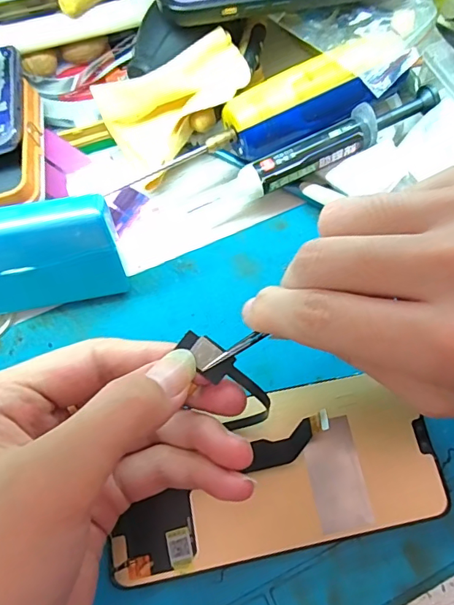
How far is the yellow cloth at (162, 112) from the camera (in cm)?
26.3
